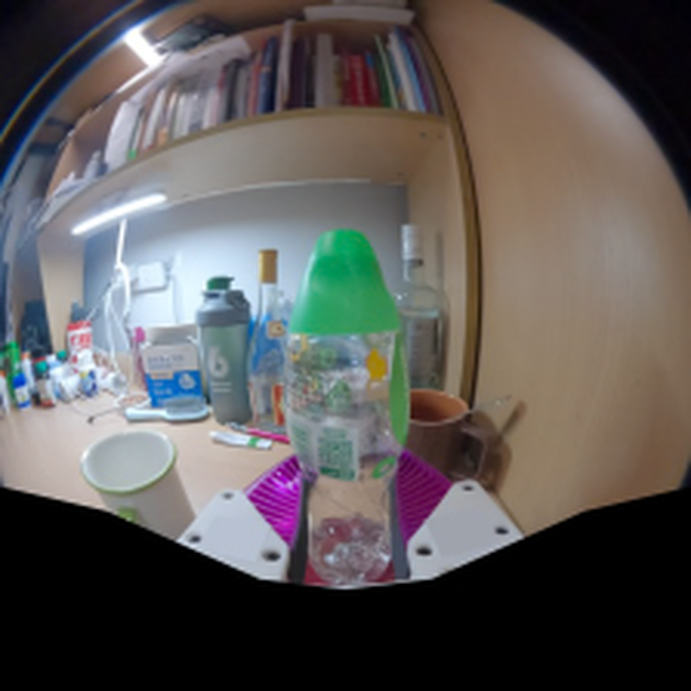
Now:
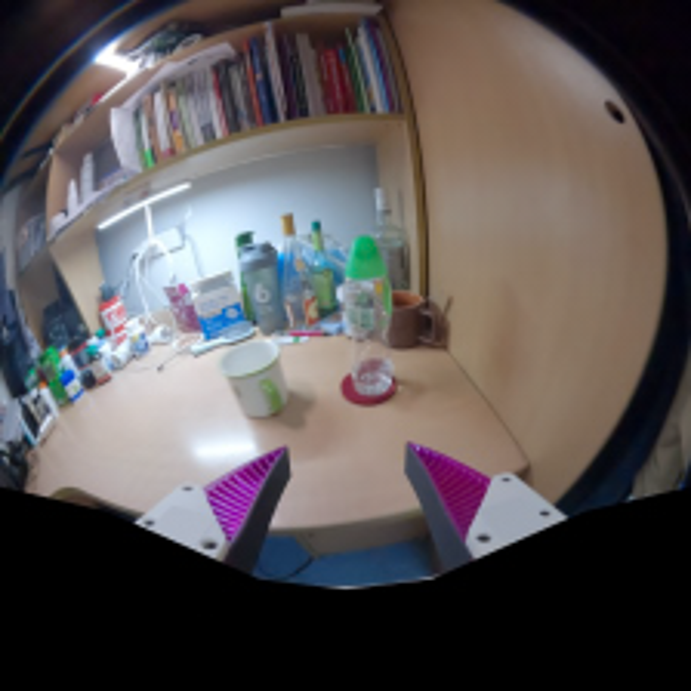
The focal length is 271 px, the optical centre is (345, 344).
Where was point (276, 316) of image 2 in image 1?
[236, 400]
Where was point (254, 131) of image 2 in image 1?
[243, 122]
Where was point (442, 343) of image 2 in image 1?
[489, 483]
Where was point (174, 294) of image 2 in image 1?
[130, 338]
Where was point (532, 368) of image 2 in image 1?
out of view
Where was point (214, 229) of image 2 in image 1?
[201, 274]
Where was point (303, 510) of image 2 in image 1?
out of view
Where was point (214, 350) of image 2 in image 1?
[151, 423]
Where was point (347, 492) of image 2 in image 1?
out of view
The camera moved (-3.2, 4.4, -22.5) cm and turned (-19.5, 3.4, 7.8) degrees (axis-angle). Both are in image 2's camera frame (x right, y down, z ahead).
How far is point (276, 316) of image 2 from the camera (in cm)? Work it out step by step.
Same point in image 1: (236, 400)
Lens distortion: too large to triangulate
Estimated depth ≈ 62.5 cm
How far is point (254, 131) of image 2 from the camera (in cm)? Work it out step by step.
Same point in image 1: (243, 122)
Lens distortion: too large to triangulate
Estimated depth ≈ 35.0 cm
